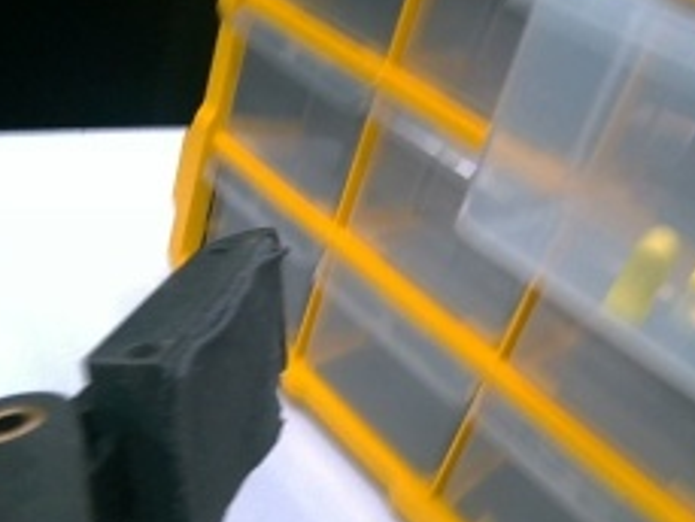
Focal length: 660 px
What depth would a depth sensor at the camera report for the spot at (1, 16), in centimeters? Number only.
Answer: 99.5
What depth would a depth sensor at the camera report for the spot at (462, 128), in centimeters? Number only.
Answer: 29.7
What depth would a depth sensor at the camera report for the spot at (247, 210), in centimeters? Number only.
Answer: 42.2
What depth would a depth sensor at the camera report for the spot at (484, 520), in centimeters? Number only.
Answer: 33.0
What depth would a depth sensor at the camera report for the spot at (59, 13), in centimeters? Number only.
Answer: 104.0
